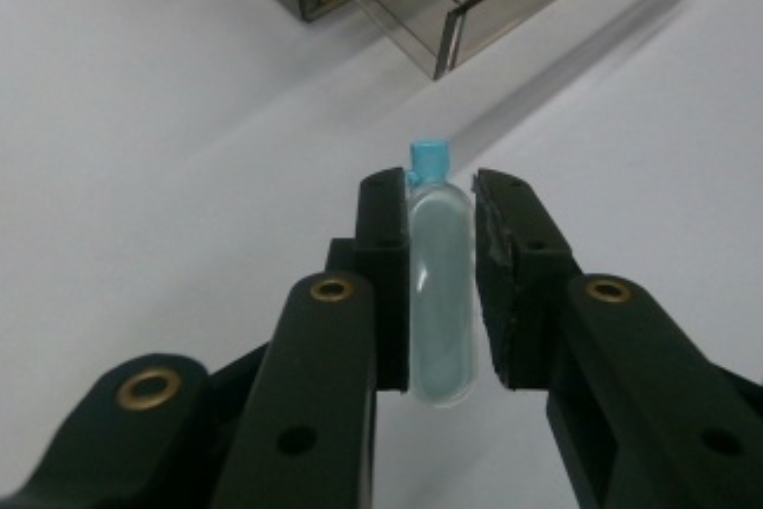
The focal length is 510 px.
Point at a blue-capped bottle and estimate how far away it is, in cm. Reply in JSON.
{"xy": [439, 286], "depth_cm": 10.1}
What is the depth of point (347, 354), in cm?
6.4
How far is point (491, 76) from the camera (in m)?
0.207
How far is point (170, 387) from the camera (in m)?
0.061
